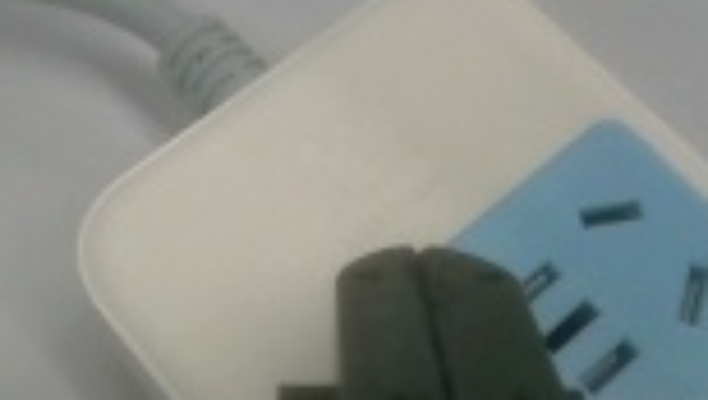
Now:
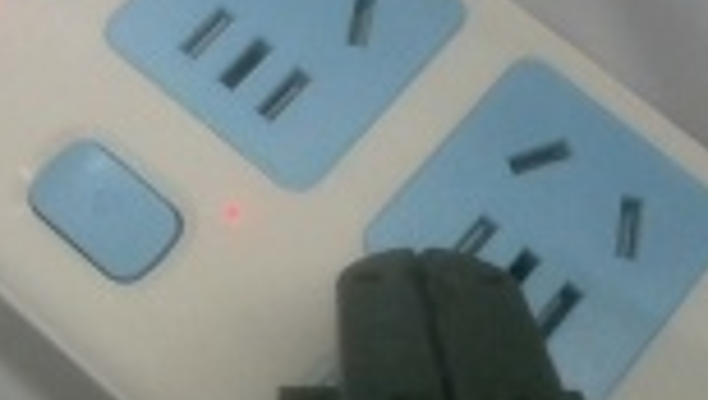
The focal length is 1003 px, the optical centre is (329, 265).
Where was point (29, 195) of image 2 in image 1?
out of view
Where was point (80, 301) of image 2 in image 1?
out of view
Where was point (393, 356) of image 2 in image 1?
on the gripper
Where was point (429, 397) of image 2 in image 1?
on the gripper
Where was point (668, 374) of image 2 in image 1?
out of view
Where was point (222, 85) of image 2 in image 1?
out of view
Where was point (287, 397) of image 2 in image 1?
on the gripper
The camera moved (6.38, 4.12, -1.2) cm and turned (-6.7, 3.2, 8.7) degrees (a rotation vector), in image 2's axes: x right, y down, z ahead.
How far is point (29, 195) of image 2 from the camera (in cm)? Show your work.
Match in image 1: out of view, so can't triangulate
Depth ~ 11.9 cm
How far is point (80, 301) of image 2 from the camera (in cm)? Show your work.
Match in image 1: out of view, so can't triangulate
Depth ~ 11.7 cm
